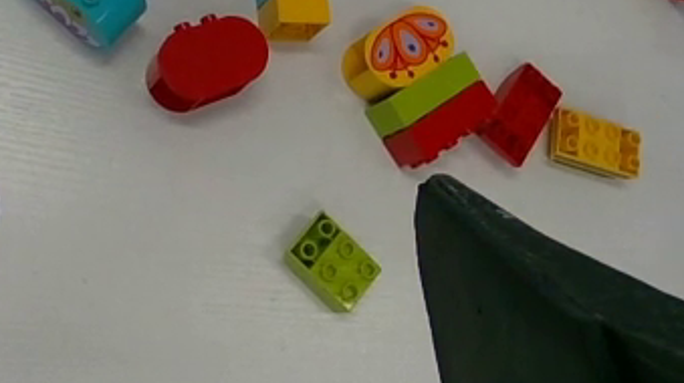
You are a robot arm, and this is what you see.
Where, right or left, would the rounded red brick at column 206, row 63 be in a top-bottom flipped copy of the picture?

Left.

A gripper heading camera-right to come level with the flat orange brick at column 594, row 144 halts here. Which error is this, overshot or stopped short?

Stopped short.

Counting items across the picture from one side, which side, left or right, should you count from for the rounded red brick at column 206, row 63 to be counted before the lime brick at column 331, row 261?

Left.

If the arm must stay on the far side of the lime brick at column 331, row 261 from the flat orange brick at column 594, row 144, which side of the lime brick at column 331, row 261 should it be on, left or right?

Left.

